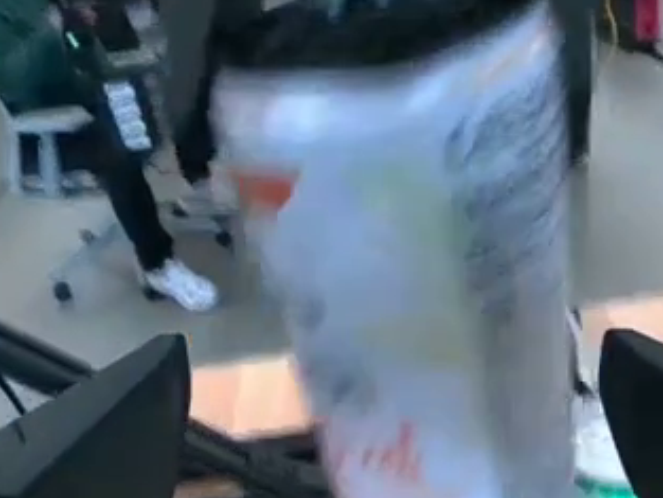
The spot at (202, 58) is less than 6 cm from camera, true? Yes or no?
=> No
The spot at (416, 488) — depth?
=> The depth is 13.1 cm.
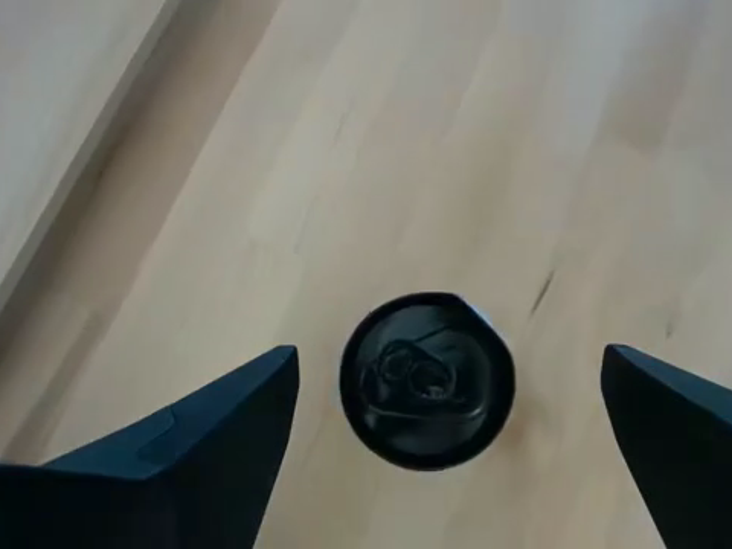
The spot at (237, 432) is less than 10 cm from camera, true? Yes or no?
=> Yes
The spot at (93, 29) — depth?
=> The depth is 28.9 cm.
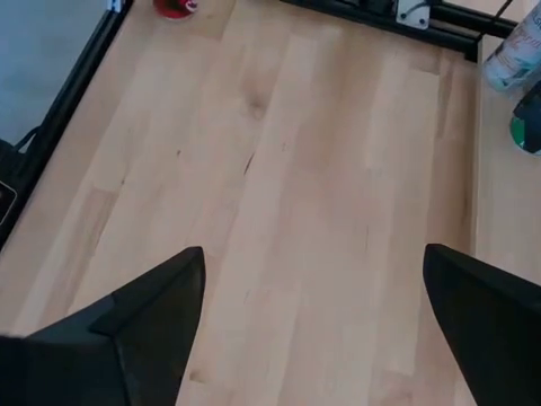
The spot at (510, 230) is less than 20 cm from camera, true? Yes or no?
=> No
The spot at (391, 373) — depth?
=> The depth is 39.7 cm.
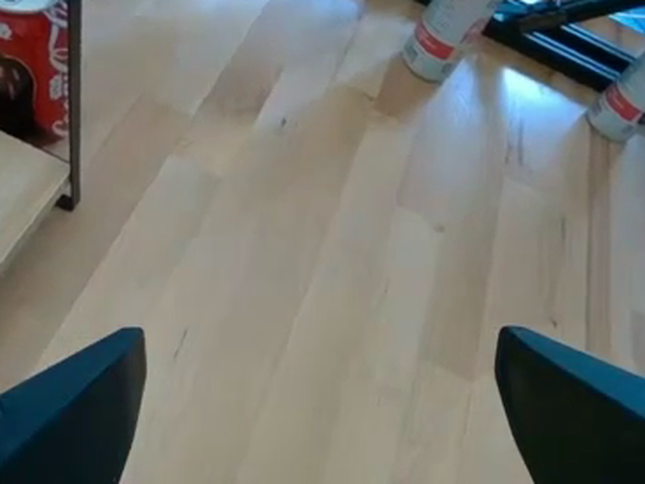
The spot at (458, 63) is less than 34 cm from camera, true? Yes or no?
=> No
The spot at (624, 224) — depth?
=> The depth is 59.6 cm.
